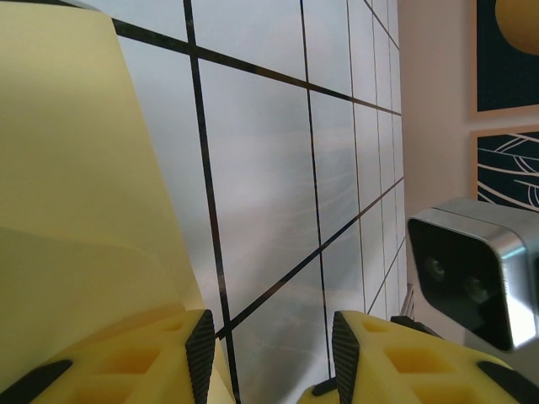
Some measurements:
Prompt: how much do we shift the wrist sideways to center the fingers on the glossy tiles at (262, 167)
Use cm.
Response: left by 0.4 centimetres

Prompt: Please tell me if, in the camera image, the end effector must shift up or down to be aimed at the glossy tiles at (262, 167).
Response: up

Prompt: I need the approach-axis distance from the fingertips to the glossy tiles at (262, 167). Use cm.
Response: 7.2 centimetres

